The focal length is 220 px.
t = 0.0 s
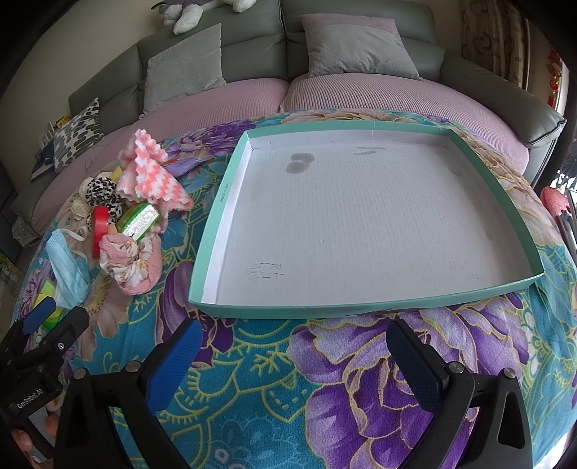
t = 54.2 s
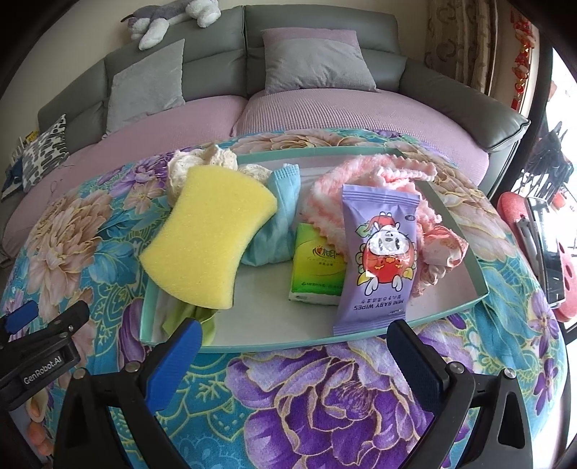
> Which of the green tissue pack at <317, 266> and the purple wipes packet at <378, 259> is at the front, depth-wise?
The purple wipes packet.
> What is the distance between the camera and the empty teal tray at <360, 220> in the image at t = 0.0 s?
183 mm.
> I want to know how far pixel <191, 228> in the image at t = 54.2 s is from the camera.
138 mm.
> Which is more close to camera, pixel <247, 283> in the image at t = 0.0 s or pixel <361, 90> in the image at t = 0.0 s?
Pixel <247, 283> in the image at t = 0.0 s.
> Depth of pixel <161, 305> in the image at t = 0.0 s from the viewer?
169 mm.
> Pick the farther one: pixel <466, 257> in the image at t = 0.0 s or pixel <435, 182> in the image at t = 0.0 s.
Pixel <435, 182> in the image at t = 0.0 s.
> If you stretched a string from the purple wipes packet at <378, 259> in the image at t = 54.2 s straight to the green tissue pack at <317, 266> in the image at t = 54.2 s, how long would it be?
48 mm.
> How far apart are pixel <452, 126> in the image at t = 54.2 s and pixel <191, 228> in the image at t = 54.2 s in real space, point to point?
770 mm.
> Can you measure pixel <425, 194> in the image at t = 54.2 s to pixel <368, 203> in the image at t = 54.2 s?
152 mm.
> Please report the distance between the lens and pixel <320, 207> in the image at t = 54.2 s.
186 mm.
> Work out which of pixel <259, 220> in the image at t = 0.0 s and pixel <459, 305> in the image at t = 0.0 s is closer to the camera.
Pixel <459, 305> in the image at t = 0.0 s.
